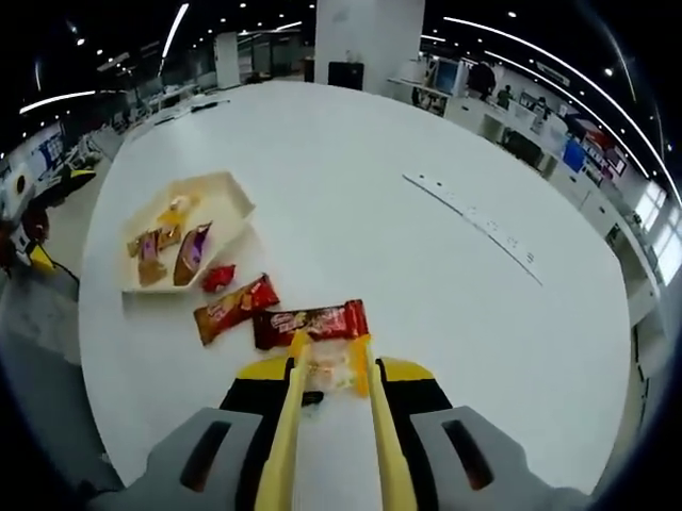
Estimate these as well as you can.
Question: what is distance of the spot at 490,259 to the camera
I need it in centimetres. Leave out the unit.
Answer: 25.1

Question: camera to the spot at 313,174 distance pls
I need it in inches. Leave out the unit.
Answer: 13.5

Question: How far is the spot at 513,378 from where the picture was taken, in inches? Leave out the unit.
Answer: 6.0

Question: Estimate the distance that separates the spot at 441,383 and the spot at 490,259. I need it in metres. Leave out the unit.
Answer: 0.184

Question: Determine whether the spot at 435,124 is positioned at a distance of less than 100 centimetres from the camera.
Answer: Yep

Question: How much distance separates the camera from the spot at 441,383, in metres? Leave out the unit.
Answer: 0.159

